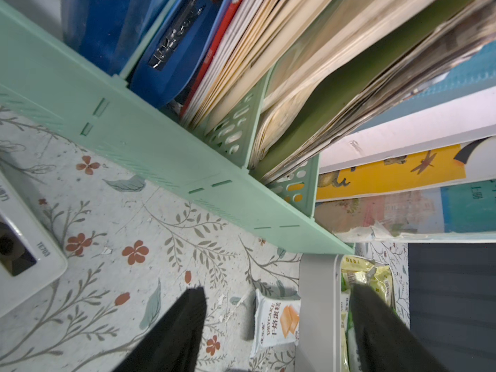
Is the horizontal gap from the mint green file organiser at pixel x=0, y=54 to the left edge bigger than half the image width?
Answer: no
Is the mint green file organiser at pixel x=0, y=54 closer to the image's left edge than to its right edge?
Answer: yes
